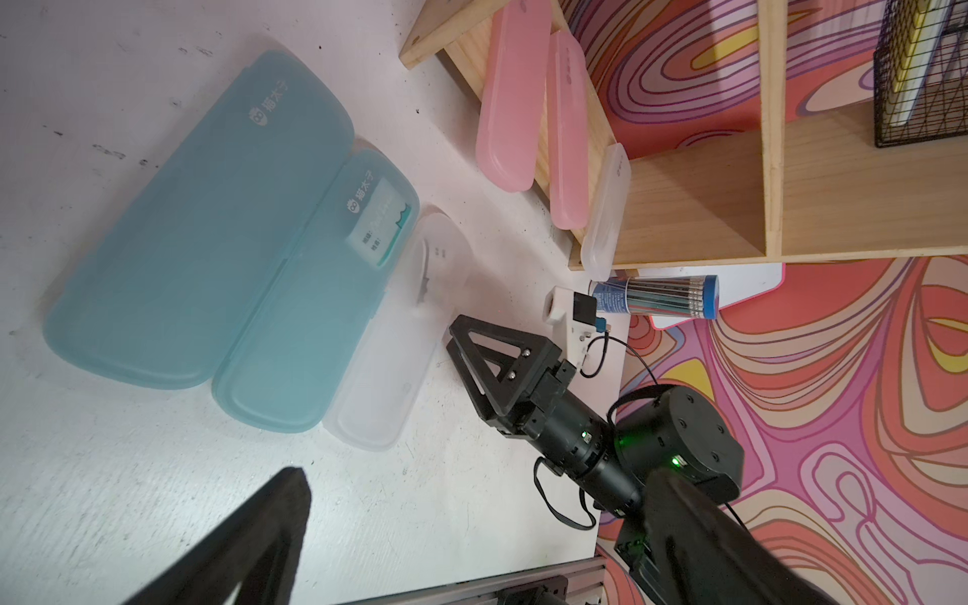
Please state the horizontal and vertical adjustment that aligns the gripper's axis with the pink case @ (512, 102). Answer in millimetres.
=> 25 right, then 98 up
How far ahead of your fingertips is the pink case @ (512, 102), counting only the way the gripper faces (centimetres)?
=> 30.5
